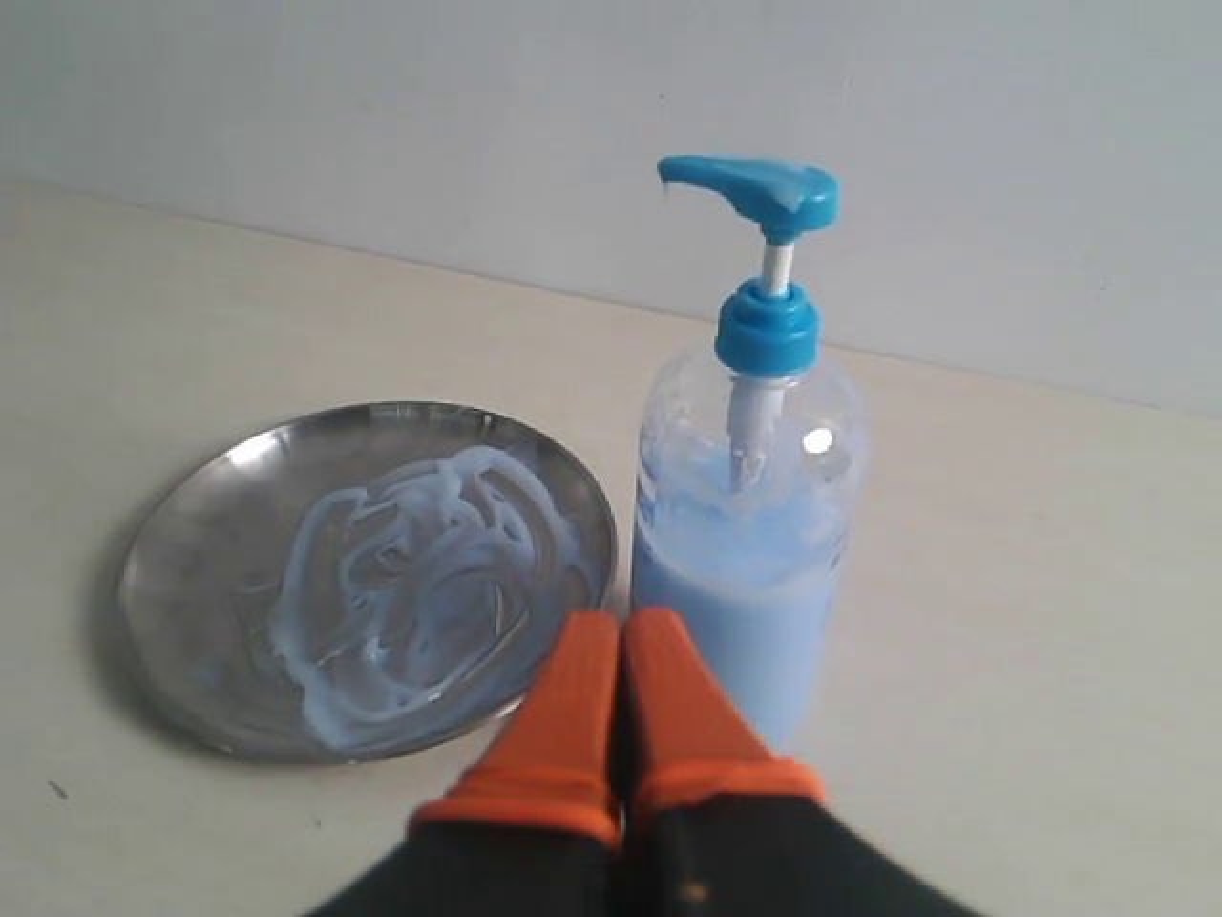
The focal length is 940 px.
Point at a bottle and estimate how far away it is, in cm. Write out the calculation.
Location: (753, 428)
Edges: (639, 444), (864, 460)
Size in the image = √((864 − 639)² + (460 − 444)²) = 226 px
Actual size ≈ 8.4 cm
Distance from the camera = focal length × actual size ÷ size in the image = 940 × 8.4 ÷ 226 = 34.9 cm
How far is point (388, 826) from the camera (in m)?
0.40
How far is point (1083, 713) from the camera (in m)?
0.45
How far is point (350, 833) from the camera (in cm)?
40.0
